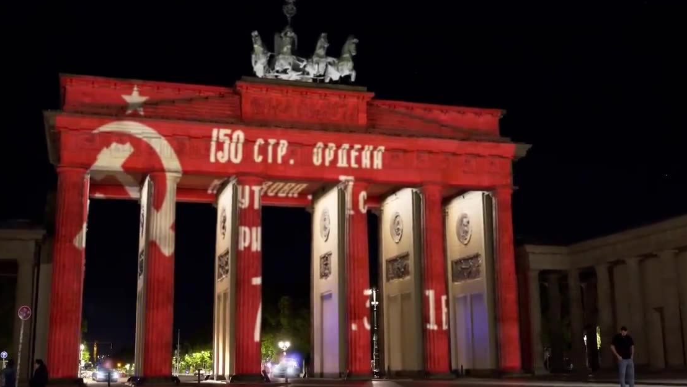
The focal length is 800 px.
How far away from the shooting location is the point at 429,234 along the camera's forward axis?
43616 millimetres

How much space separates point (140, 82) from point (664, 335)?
31.1 meters

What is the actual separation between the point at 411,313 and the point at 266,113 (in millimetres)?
14423

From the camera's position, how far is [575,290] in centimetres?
5177

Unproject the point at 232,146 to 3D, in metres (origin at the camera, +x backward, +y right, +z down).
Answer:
(-41.28, -5.70, -2.38)

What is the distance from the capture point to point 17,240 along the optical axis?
142 ft

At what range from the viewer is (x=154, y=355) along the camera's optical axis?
1516 inches

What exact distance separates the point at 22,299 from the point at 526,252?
2983 centimetres

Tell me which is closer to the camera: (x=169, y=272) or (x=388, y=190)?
(x=169, y=272)

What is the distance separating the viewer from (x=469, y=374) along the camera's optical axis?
46.3m

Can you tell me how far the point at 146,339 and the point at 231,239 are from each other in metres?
7.00

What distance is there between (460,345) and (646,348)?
10452 millimetres

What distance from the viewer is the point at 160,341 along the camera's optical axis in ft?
127

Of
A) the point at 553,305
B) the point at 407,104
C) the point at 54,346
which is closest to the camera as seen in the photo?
the point at 54,346

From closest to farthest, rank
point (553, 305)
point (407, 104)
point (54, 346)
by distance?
point (54, 346) → point (407, 104) → point (553, 305)

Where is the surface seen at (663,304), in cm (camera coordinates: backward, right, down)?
(-4374, 1749, 607)

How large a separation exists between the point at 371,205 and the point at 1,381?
34.0m

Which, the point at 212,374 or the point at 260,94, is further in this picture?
the point at 212,374

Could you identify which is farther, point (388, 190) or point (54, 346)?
point (388, 190)

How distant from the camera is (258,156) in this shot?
4157 cm

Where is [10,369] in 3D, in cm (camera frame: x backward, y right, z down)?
(-1831, -754, 398)

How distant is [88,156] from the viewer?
3924 cm

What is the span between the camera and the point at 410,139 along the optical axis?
43539 mm
